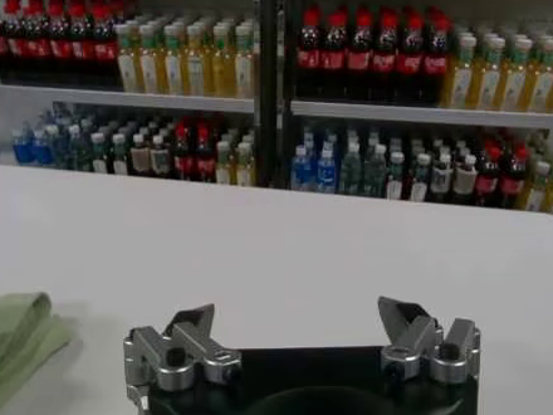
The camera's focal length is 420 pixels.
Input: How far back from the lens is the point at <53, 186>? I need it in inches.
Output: 23.3 in
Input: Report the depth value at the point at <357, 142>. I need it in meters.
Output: 1.405 m
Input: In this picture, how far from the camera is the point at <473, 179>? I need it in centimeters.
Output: 124.4 cm
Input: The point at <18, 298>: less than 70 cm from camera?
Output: yes
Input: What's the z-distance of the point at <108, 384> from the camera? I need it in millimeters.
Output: 314 mm
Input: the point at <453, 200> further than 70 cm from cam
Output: yes
